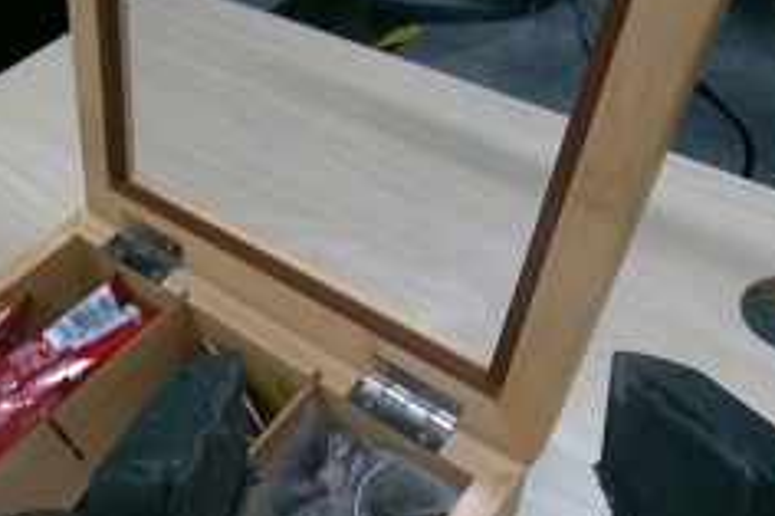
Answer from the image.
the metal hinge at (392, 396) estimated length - 38 mm
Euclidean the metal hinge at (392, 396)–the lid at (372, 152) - 83 mm
